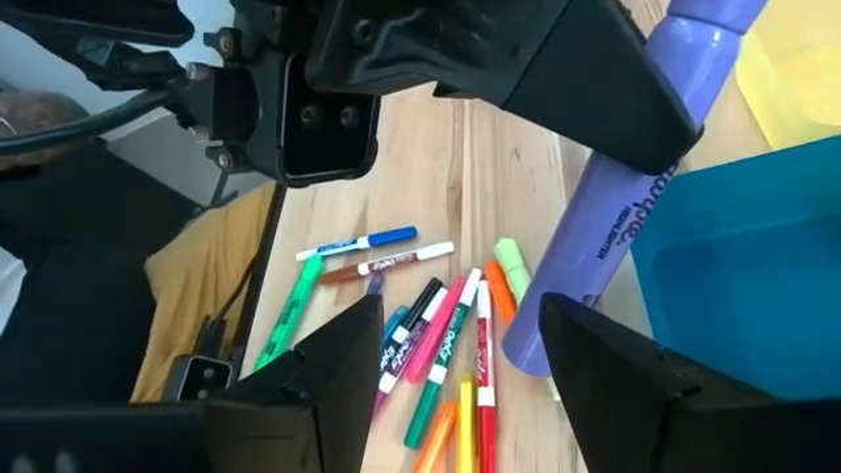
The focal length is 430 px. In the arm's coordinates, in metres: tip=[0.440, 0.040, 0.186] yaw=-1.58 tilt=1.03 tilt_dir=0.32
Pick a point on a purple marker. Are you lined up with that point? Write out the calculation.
Purple marker: at (697, 37)
Where the gripper would land, going straight down: (598, 427)
Error right in the image: about 0.062 m
Error up in the image: about 0.029 m
Image right, in the arm's axes = (cos(yaw), sin(yaw)) = (cos(-1.58), sin(-1.58)) = (-0.009, -1.000)
Image up, in the arm's axes = (-sin(yaw), cos(yaw)) = (1.000, -0.009)
Move = error right * image right + error up * image up = 0.062 * (-0.009, -1.000) + 0.029 * (1.000, -0.009) = (0.028, -0.062) m
Target = tip + move = (0.440, 0.040) + (0.028, -0.062) = (0.468, -0.022) m
Distance to move = sqrt(0.028^2 + (-0.062)^2) = 0.068 m
Lined up (within 0.02 m)? 0.068 >= 0.02, so no
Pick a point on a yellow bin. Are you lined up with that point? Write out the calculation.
Yellow bin: at (790, 61)
Where the gripper would land, going straight down: (598, 427)
Error right in the image: about 0.179 m
Error up in the image: about 0.223 m
Image right, in the arm's axes = (cos(yaw), sin(yaw)) = (cos(-1.58), sin(-1.58)) = (-0.009, -1.000)
Image up, in the arm's axes = (-sin(yaw), cos(yaw)) = (1.000, -0.009)
Move = error right * image right + error up * image up = 0.179 * (-0.009, -1.000) + 0.223 * (1.000, -0.009) = (0.221, -0.181) m
Target = tip + move = (0.440, 0.040) + (0.221, -0.181) = (0.661, -0.141) m
Distance to move = sqrt(0.221^2 + (-0.181)^2) = 0.286 m
Lined up (within 0.02 m)? 0.286 >= 0.02, so no
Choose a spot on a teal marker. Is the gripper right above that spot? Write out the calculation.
Teal marker: at (425, 409)
Where the gripper would land, going straight down: (598, 427)
Error right in the image: about -0.110 m
Error up in the image: about 0.019 m
Image right, in the arm's axes = (cos(yaw), sin(yaw)) = (cos(-1.58), sin(-1.58)) = (-0.009, -1.000)
Image up, in the arm's axes = (-sin(yaw), cos(yaw)) = (1.000, -0.009)
Move = error right * image right + error up * image up = -0.110 * (-0.009, -1.000) + 0.019 * (1.000, -0.009) = (0.020, 0.110) m
Target = tip + move = (0.440, 0.040) + (0.020, 0.110) = (0.460, 0.150) m
Distance to move = sqrt(0.020^2 + 0.110^2) = 0.112 m
Lined up (within 0.02 m)? 0.112 >= 0.02, so no
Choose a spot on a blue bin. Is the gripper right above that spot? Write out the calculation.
Blue bin: at (737, 247)
Where the gripper would land, going straight down: (598, 427)
Error right in the image: about 0.103 m
Error up in the image: about 0.094 m
Image right, in the arm's axes = (cos(yaw), sin(yaw)) = (cos(-1.58), sin(-1.58)) = (-0.009, -1.000)
Image up, in the arm's axes = (-sin(yaw), cos(yaw)) = (1.000, -0.009)
Move = error right * image right + error up * image up = 0.103 * (-0.009, -1.000) + 0.094 * (1.000, -0.009) = (0.093, -0.104) m
Target = tip + move = (0.440, 0.040) + (0.093, -0.104) = (0.533, -0.064) m
Distance to move = sqrt(0.093^2 + (-0.104)^2) = 0.140 m
Lined up (within 0.02 m)? 0.140 >= 0.02, so no
